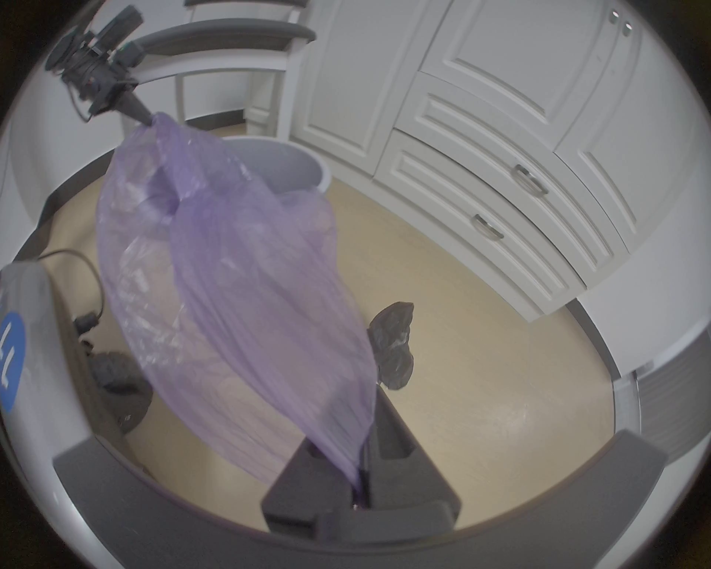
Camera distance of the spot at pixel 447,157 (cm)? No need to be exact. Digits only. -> 44
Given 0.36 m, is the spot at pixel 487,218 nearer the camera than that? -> No.
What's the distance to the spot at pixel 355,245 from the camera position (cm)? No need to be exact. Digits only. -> 51
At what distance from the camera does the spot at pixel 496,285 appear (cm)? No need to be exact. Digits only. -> 59
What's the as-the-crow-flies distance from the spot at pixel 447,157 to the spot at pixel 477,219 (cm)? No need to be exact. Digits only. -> 20
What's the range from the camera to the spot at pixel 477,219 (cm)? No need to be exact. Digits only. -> 49
